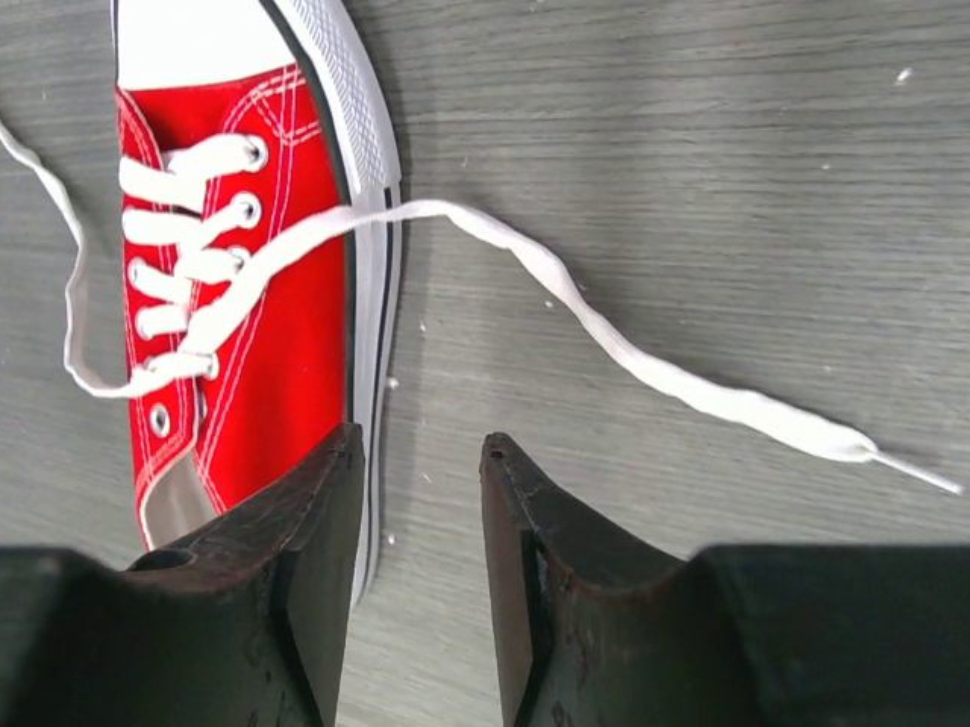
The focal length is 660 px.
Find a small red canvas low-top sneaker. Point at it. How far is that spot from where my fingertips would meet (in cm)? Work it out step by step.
Where the fingertips would meet: pixel (419, 440), depth ≈ 14.9 cm
Small red canvas low-top sneaker: pixel (252, 117), depth ≈ 18.5 cm
Ahead = object depth − fingertip depth = 18.5 − 14.9 = 3.6 cm
Right of the fingertips ≈ -4.8 cm
Down from the fingertips ≈ -8.7 cm
Straight-line distance = √(ahead² + right² + down²) = √(3.6² + (-4.8)² + (-8.7)²) = 10.6 cm
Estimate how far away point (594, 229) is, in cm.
19.3
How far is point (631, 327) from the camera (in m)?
0.196
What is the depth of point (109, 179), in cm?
27.1
